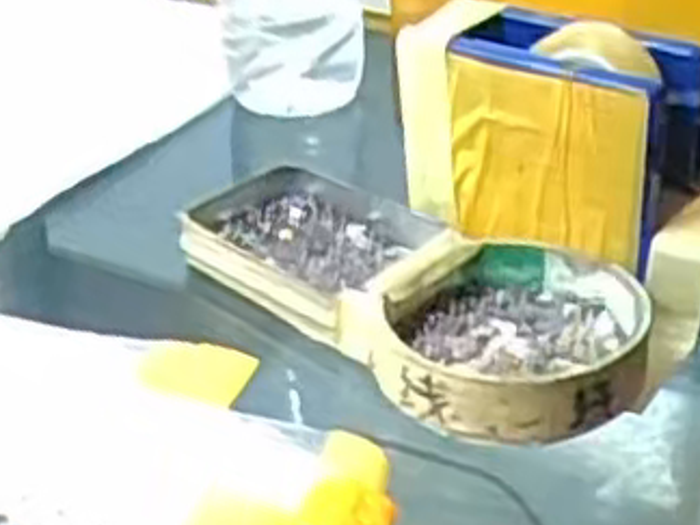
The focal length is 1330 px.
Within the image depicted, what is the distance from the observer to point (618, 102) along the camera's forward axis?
1.365 ft

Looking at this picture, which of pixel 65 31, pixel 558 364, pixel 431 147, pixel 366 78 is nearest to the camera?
pixel 558 364

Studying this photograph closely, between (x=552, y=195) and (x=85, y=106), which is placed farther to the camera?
(x=85, y=106)

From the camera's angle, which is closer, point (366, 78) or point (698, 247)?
point (698, 247)

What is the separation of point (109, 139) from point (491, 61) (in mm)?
397

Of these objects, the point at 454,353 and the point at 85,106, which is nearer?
the point at 454,353

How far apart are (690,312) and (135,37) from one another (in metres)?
0.432

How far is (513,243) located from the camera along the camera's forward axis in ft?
1.474

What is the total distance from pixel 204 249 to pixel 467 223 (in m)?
0.092

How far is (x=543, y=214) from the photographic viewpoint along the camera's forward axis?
0.442 meters

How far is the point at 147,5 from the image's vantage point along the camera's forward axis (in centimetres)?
75.1

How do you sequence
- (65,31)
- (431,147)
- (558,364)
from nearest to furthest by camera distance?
(558,364) → (431,147) → (65,31)

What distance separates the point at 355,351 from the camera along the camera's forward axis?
425 mm

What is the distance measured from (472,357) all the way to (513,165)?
0.067 m

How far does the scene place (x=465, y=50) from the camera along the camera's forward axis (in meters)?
0.441

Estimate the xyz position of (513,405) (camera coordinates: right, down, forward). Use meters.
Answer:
(0.046, 0.040, 0.383)

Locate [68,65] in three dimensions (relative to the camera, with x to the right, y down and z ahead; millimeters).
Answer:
(-165, -115, 773)

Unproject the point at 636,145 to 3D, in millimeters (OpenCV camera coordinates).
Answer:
(93, -38, 433)

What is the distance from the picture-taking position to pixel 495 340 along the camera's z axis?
1.411 feet

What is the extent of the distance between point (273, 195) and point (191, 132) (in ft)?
0.332

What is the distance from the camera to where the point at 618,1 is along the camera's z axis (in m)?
0.643

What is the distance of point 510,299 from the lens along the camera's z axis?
17.54 inches

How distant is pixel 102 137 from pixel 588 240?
1.336 feet
